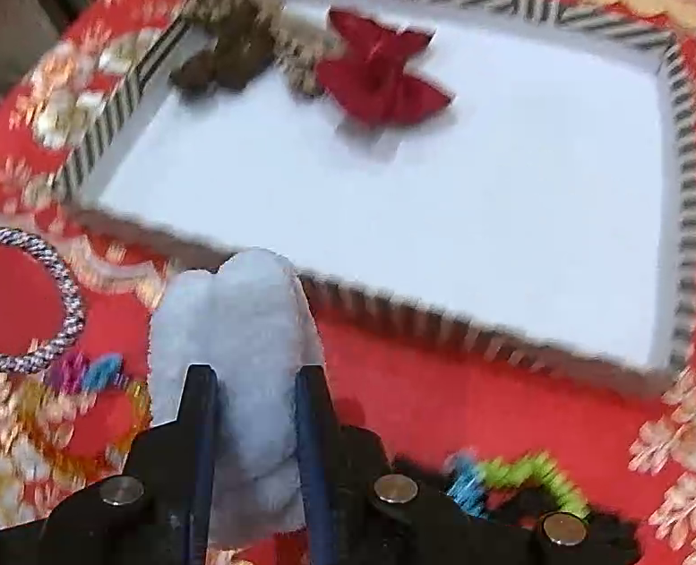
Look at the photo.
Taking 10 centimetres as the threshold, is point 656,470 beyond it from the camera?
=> yes
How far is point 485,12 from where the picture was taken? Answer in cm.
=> around 33.2 centimetres
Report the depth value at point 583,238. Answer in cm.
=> around 26.9 centimetres
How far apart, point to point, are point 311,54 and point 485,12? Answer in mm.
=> around 125 millimetres
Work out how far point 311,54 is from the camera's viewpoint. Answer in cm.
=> around 31.8 centimetres
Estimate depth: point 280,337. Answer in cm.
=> around 13.0 centimetres
